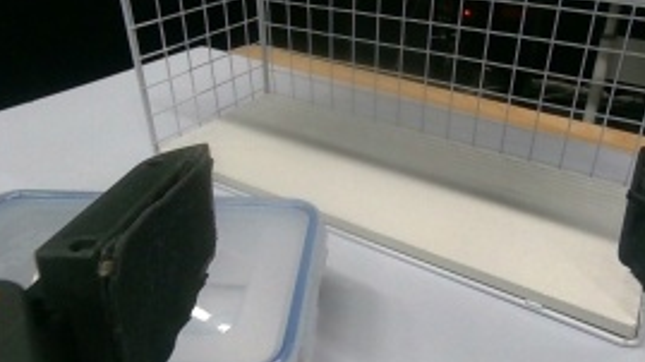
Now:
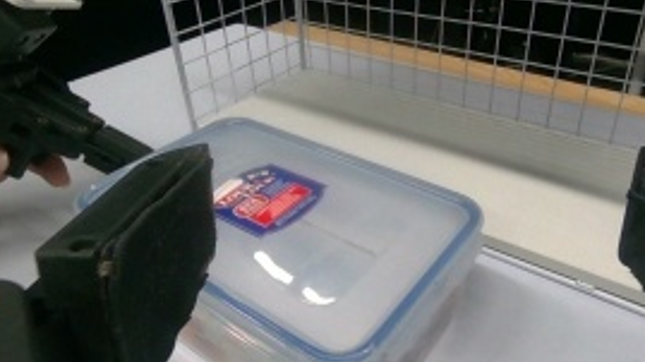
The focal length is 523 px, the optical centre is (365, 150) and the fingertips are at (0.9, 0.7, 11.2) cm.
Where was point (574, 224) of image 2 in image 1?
[526, 246]
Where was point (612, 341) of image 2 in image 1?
[558, 357]
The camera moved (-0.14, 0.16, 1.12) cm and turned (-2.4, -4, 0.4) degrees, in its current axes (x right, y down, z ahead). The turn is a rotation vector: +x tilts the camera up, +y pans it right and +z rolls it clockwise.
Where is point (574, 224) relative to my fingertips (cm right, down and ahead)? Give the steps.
In image 1: (526, 246)
Lens distortion: small
Without the rotation = (526, 246) rotated by (2.4, 4, -0.4) degrees = (566, 224)
Disparity in x = 566 − 574 = -8 px, too small to triangulate
Depth by eye ≈ 33.2 cm
Right of the camera = (x − centre x) × depth ÷ focal length = (574 − 365) × 33.2 ÷ 523 = 13.3 cm
Down from the camera = (y − centre y) × depth ÷ focal length = (224 − 150) × 33.2 ÷ 523 = 4.7 cm
From the fingertips = (right, down, depth) − fingertips = (13.3, 4.7, 33.2) − (0.9, 0.7, 11.2) = (12.4, 4.0, 22.0) cm
Would closing now pinch that exact spot? no
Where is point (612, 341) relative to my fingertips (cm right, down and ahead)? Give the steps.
In image 1: (558, 357)
Lens distortion: small, but the shift is too small to rely on once the turn is undone
Depth by eye ≈ 27.1 cm
Right of the camera = (x − centre x) × depth ÷ focal length = (612 − 365) × 27.1 ÷ 523 = 12.8 cm
Down from the camera = (y − centre y) × depth ÷ focal length = (341 − 150) × 27.1 ÷ 523 = 9.9 cm
From the fingertips = (right, down, depth) − fingertips = (12.8, 9.9, 27.1) − (0.9, 0.7, 11.2) = (11.9, 9.2, 15.9) cm
Would closing now pinch that exact spot? no
